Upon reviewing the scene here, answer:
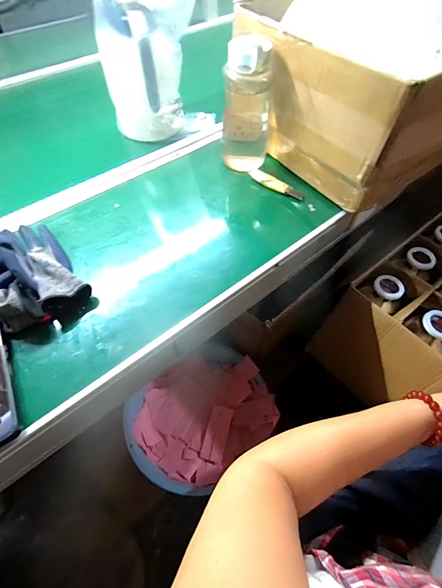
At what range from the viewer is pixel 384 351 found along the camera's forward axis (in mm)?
635

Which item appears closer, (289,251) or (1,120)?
(289,251)

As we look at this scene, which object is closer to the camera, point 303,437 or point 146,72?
point 303,437

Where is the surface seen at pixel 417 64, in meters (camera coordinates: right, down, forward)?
(0.316, -0.369, 0.514)

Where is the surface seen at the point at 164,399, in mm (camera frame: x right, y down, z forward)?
(-149, 279, 842)

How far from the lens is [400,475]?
41.8cm

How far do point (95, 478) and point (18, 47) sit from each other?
4.536 feet

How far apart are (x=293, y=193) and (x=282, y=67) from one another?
0.200m

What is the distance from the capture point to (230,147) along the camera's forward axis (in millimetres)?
627

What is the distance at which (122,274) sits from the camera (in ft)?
1.673

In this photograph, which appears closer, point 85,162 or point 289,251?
point 289,251

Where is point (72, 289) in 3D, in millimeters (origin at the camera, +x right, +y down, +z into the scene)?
(-207, -6, 446)

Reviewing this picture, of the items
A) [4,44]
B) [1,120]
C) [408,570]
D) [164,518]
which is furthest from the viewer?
[4,44]

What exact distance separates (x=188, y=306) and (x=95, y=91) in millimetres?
647

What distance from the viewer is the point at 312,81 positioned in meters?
0.486

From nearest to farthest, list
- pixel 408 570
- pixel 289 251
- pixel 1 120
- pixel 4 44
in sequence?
1. pixel 408 570
2. pixel 289 251
3. pixel 1 120
4. pixel 4 44

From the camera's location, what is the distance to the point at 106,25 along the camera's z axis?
0.535m

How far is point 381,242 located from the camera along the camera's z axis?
2.828ft

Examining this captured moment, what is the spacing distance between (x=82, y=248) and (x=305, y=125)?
0.423 metres

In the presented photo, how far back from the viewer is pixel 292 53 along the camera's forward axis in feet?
1.611

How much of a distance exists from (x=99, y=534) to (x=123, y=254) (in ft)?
2.527

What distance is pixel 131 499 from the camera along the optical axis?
896 mm

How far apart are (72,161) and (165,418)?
2.307ft
